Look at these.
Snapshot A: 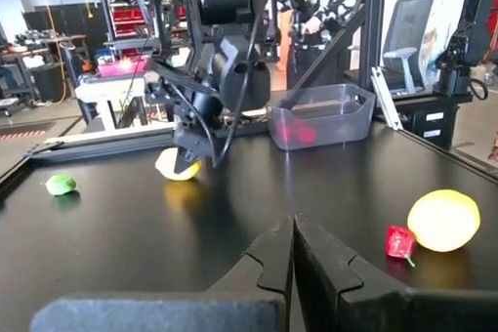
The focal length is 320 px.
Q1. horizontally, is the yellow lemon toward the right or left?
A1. Right

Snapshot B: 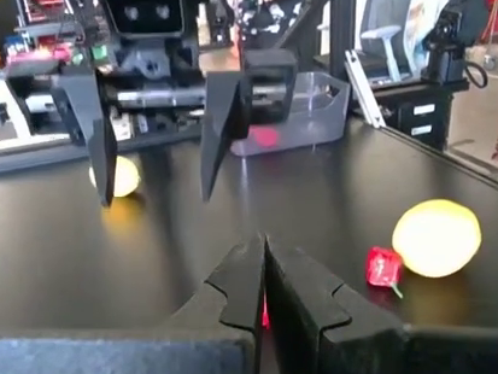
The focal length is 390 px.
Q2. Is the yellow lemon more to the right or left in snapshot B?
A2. Right

